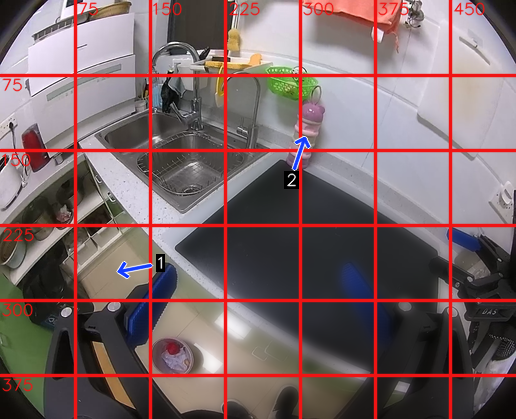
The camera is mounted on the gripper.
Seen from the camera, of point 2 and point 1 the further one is point 1.
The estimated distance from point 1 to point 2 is 53.1 inches.
